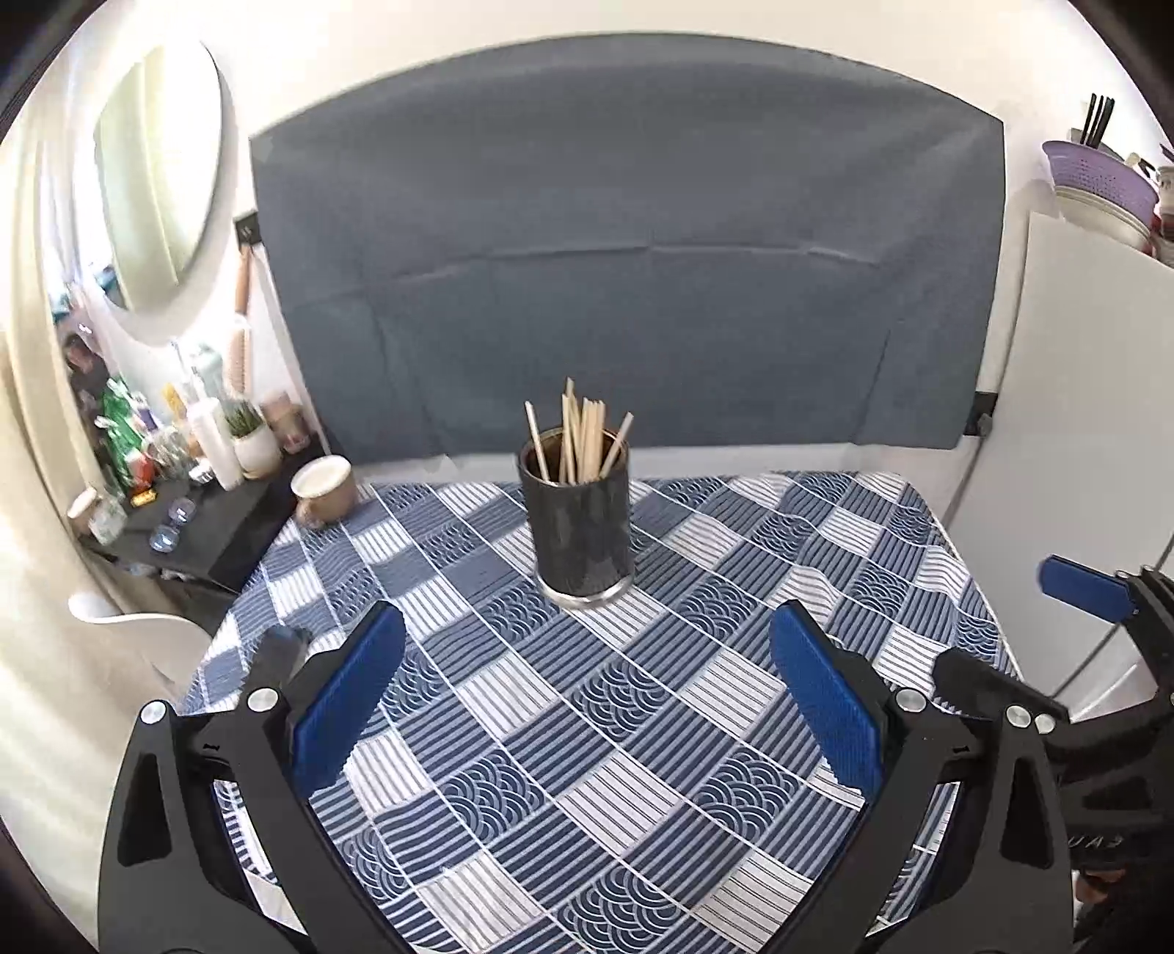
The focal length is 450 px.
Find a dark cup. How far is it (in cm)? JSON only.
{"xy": [580, 528], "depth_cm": 41.3}
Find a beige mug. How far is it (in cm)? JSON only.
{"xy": [323, 488], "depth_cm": 58.2}
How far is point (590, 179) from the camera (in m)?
0.468
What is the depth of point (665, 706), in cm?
36.9
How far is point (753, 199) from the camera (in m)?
0.462
